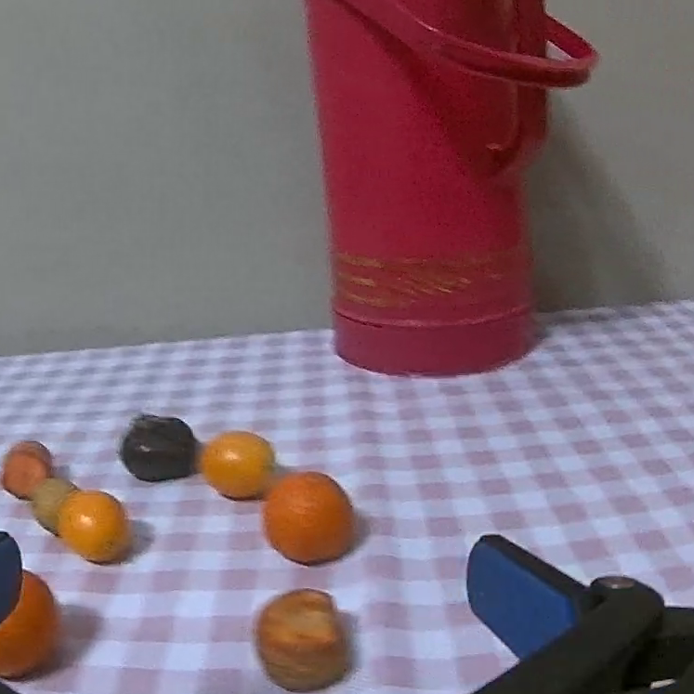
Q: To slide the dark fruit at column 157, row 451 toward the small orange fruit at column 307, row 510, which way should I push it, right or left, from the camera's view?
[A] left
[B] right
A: B
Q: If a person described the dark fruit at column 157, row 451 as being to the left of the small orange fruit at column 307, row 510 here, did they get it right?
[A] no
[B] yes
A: B
